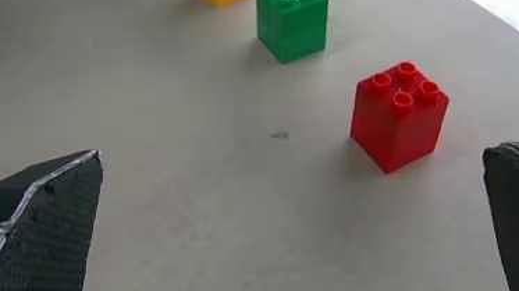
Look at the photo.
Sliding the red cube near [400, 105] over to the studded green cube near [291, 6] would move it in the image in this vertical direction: up.
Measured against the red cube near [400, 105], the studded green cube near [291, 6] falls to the left in the image.
